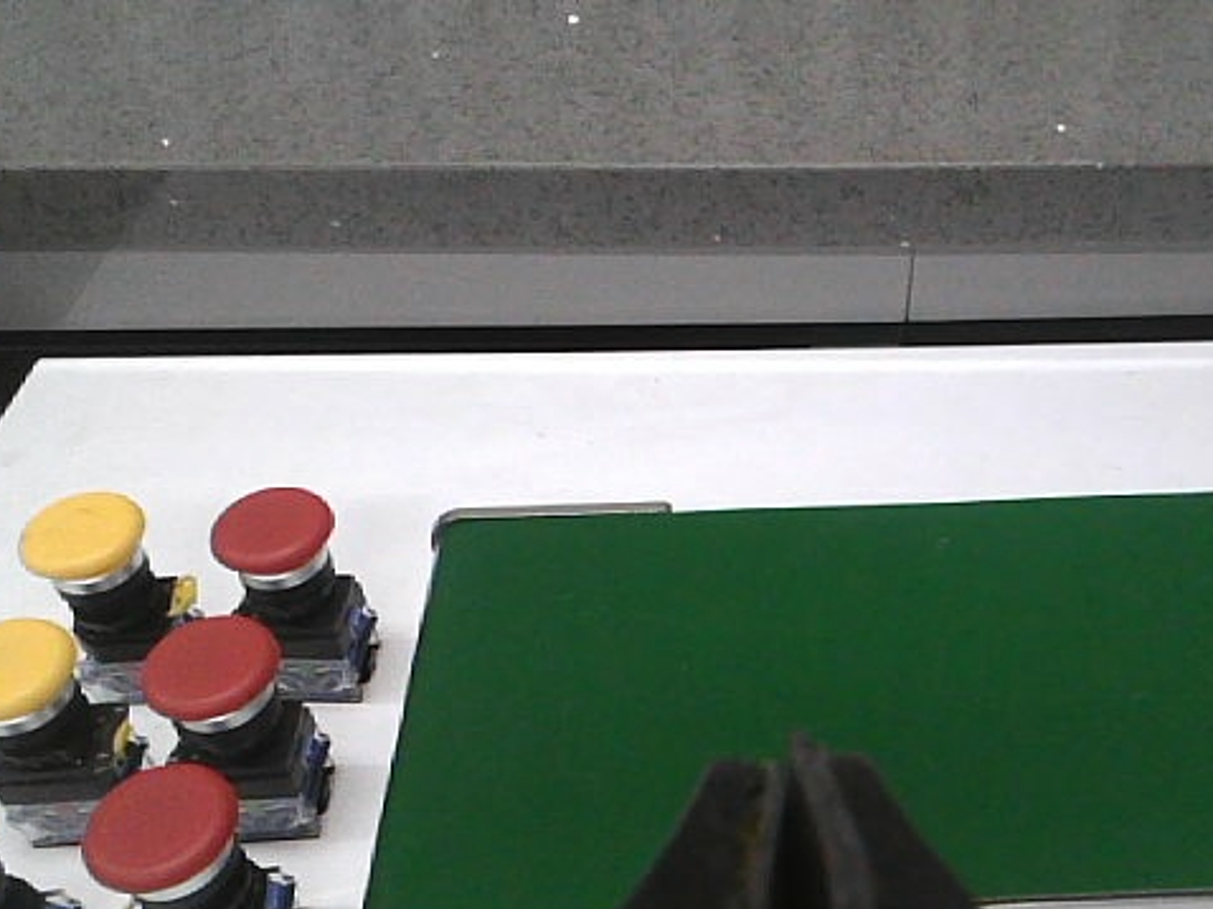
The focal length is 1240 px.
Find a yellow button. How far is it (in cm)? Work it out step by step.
Pixel: (85, 534)
Edge pixels: (21, 537), (140, 537)
Span in the image = 140 - 21 = 119 px
Physical span ≈ 3.7 cm
Distance = focal length × physical span / span in the image = 1240 × 3.7 / 119 = 38.6 cm
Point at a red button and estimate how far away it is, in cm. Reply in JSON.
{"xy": [163, 823], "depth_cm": 32.8}
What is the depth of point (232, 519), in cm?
40.9
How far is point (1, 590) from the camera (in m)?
0.488
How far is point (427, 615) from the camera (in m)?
0.390
